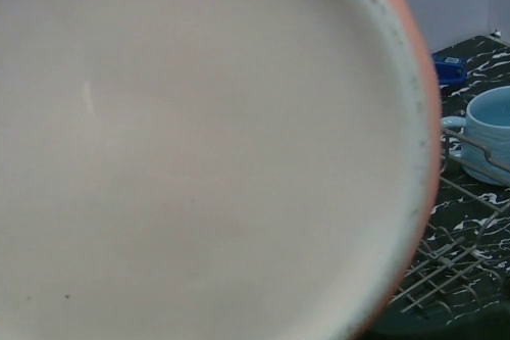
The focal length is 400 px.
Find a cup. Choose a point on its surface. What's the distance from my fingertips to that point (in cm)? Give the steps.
Where the fingertips would meet: pixel (177, 244), depth ≈ 14.9 cm
Cup: pixel (495, 123), depth ≈ 49.1 cm
Forward = object depth − fingertip depth = 49.1 − 14.9 = 34.2 cm
Right of the fingertips ≈ 37.4 cm
Down from the fingertips ≈ -11.0 cm
Straight-line distance = √(forward² + right² + down²) = √(34.2² + 37.4² + (-11.0)²) = 51.9 cm
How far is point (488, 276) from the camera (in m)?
0.414
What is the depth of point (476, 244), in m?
0.445
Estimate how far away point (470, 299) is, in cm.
40.4
